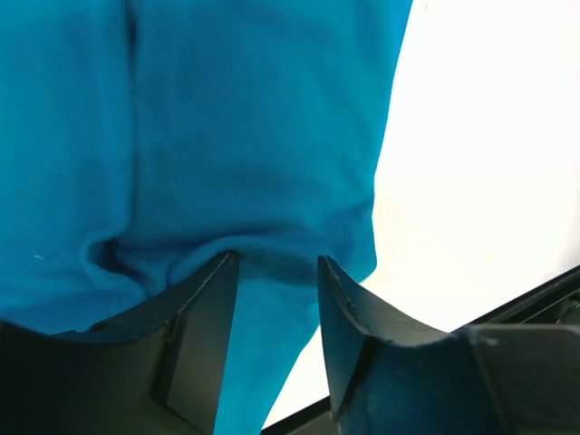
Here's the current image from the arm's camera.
camera range to the spot at pixel (361, 415): 3 inches
distant one of the spot at pixel (179, 129), the spot at pixel (335, 107): the spot at pixel (335, 107)
closer to camera (the spot at pixel (110, 174) vs the spot at pixel (408, 231)): the spot at pixel (110, 174)
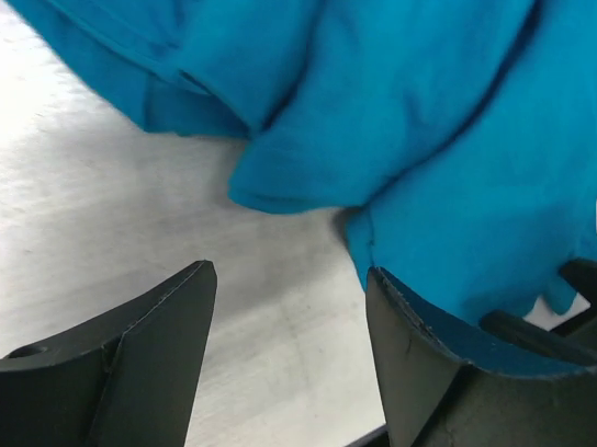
camera range to the spot at pixel (151, 190): 6 inches
distant one of the spot at pixel (23, 311), the spot at pixel (492, 238): the spot at pixel (492, 238)
closer to camera (the spot at pixel (83, 355) vs the spot at pixel (20, 236)): the spot at pixel (83, 355)
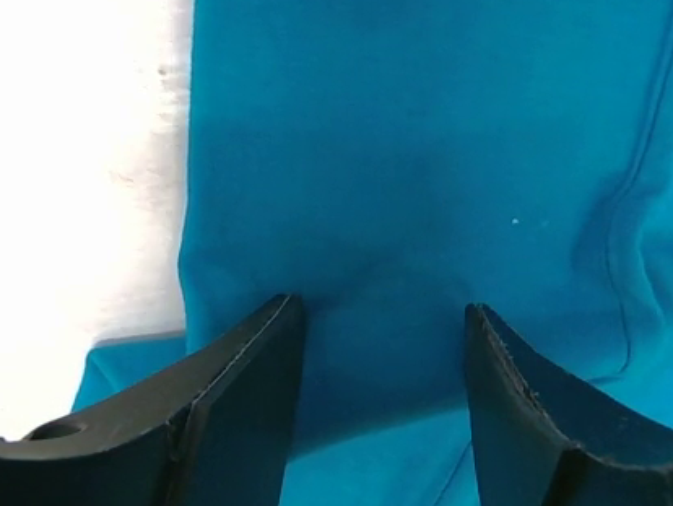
camera range to the spot at pixel (522, 318): 6 inches
distant one of the spot at pixel (467, 285), the spot at pixel (238, 104): the spot at pixel (467, 285)
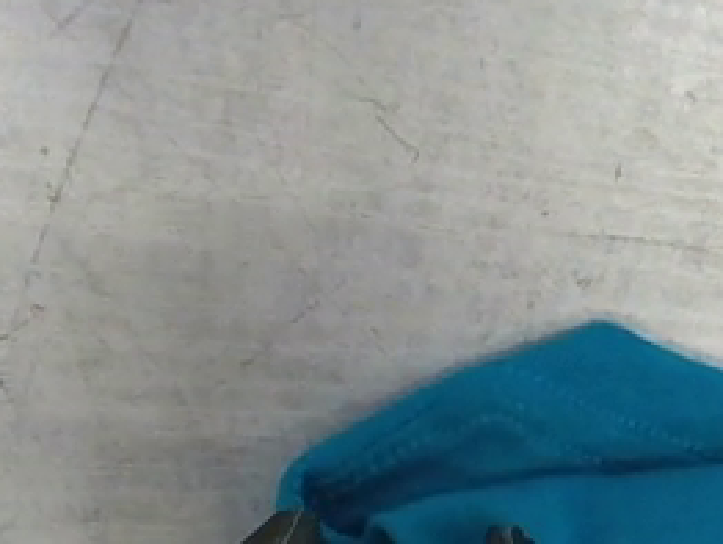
camera range to the spot at pixel (412, 523): 6 inches
